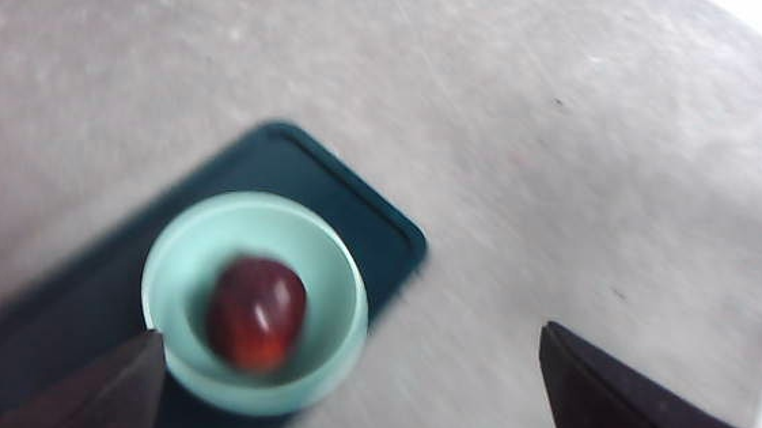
If this photo were cut into a left photo and a right photo, which one, right or left, would the plum mostly fit into? Answer in JSON.
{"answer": "left"}

If this image were displayed normally, would the plum show up on the left or right half? Answer in JSON.
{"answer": "left"}

